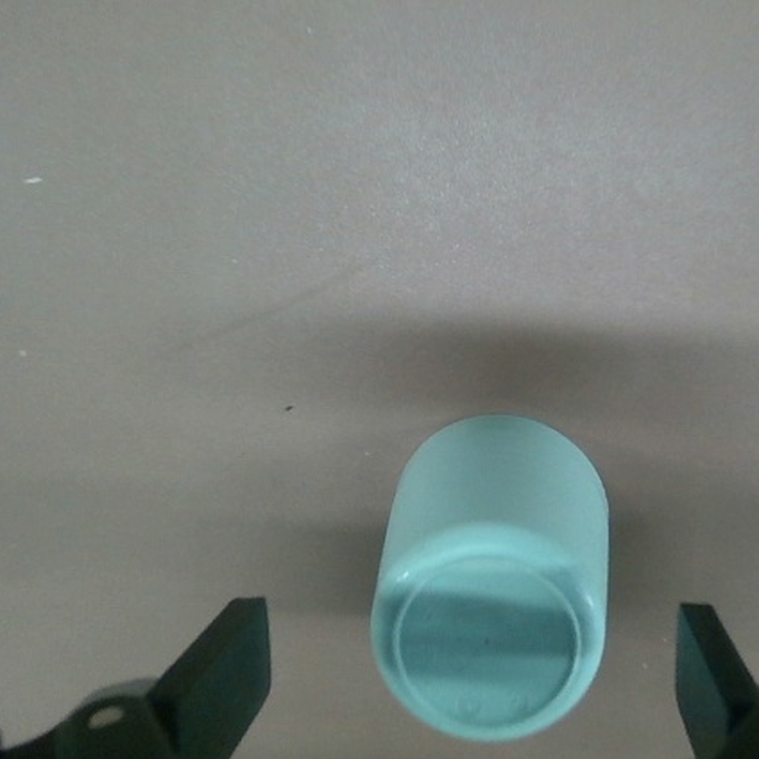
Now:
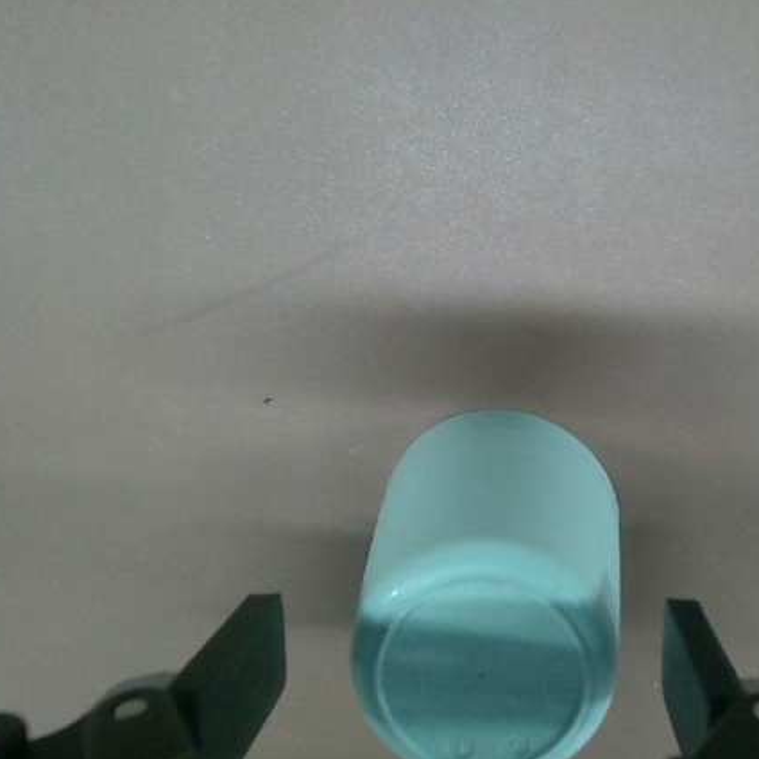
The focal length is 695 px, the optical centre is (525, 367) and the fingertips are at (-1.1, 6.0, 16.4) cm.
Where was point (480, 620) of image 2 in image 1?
[485, 592]
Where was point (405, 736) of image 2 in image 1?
[420, 697]
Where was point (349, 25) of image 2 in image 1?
[362, 72]
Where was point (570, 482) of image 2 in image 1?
[563, 476]
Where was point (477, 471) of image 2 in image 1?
[479, 468]
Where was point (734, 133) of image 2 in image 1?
[707, 164]
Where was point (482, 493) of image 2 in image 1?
[485, 485]
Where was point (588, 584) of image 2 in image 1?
[579, 562]
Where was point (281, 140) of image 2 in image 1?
[301, 175]
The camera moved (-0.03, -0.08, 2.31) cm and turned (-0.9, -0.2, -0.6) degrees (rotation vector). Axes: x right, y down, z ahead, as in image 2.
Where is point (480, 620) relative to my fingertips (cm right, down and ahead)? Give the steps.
Match in image 1: (485, 592)
Lens distortion: small
With the camera's turn undone = (485, 592) rotated by (0.9, 0.2, 0.6) degrees = (485, 580)
Parallax in y = 580 − 620 = -40 px
Pixels from centre = 580 − 367 = 213 px
Depth = (focal length × move down − pixels from centre × move ahead) / parallax = (695 × (-0.08) − 213 × 2.31) / (-40) = (-55.6 − 492.03) / (-40) = -547.63 / (-40) = 13.7 cm
Right of the camera = (x − centre x) × depth / focal length = (480 − 525) × 13.7 / 695 = -0.9 cm
Down from the camera = (y − centre y) × depth / focal length = (620 − 367) × 13.7 / 695 = 5.0 cm
From the fingertips = (right, down, depth) − fingertips = (-0.9, 5.0, 13.7) − (-1.1, 6.0, 16.4) = (0.2, -1.0, -2.7) cm
Would the fingertips close on that exact spot? maybe
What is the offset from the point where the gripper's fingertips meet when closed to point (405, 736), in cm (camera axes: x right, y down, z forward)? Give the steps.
Match in image 1: (420, 697)
Lens distortion: small
With the camera's turn undone = (420, 697) rotated by (0.9, 0.2, 0.6) degrees = (420, 682)
Parallax in y = 682 − 736 = -54 px
Pixels from centre = 682 − 367 = 315 px
Depth = (focal length × move down − pixels from centre × move ahead) / parallax = (695 × (-0.08) − 315 × 2.31) / (-54) = (-55.6 − 727.65) / (-54) = -783.25 / (-54) = 14.5 cm
Right of the camera = (x − centre x) × depth / focal length = (405 − 525) × 14.5 / 695 = -2.5 cm
Down from the camera = (y − centre y) × depth / focal length = (736 − 367) × 14.5 / 695 = 7.7 cm
From the fingertips = (right, down, depth) − fingertips = (-2.5, 7.7, 14.5) − (-1.1, 6.0, 16.4) = (-1.4, 1.7, -1.9) cm
Would the fingertips close on that exact spot? maybe
